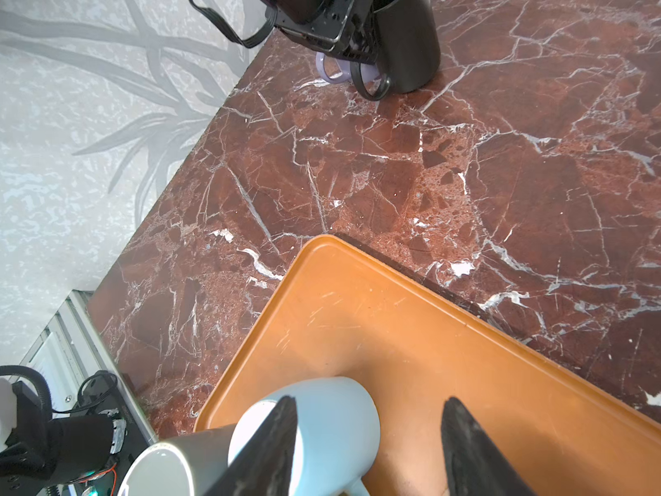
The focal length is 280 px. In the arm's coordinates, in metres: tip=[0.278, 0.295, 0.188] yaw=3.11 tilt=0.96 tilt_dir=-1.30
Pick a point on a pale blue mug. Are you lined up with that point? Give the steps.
Pale blue mug: pixel (344, 420)
Going straight down, the gripper lands at: (441, 394)
Error right in the picture ≈ -0.064 m
Error up in the picture ≈ -0.015 m
Picture right, in the arm's axes = (cos(yaw), sin(yaw)) = (cos(3.11), sin(3.11)) = (-1.000, 0.032)
Picture up, in the arm's axes = (-sin(yaw), cos(yaw)) = (-0.032, -1.000)
Move = error right × picture right + error up × picture up = -0.064 × (-1.000, 0.032) + (-0.015) × (-0.032, -1.000) = (0.064, 0.013) m
Goal = tip + move = (0.278, 0.295) + (0.064, 0.013) = (0.342, 0.308) m
Length of the move = √(0.064² + 0.013²) = 0.065 m
Lined up (within 0.02 m)? 0.065 ≥ 0.02, so no
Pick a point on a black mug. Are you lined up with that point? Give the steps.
Black mug: pixel (407, 46)
Going straight down, the gripper lands at: (441, 394)
Error right in the picture ≈ 0.016 m (as if seen from straight overhead; perspective puts the point's pixel left of the landing spot)
Error up in the picture ≈ 0.330 m
Picture right, in the arm's axes = (cos(yaw), sin(yaw)) = (cos(3.11), sin(3.11)) = (-1.000, 0.032)
Picture up, in the arm's axes = (-sin(yaw), cos(yaw)) = (-0.032, -1.000)
Move = error right × picture right + error up × picture up = 0.016 × (-1.000, 0.032) + 0.330 × (-0.032, -1.000) = (-0.027, -0.329) m
Goal = tip + move = (0.278, 0.295) + (-0.027, -0.329) = (0.251, -0.034) m
Length of the move = √((-0.027)² + (-0.329)²) = 0.330 m
Lined up (within 0.02 m)? 0.330 ≥ 0.02, so no
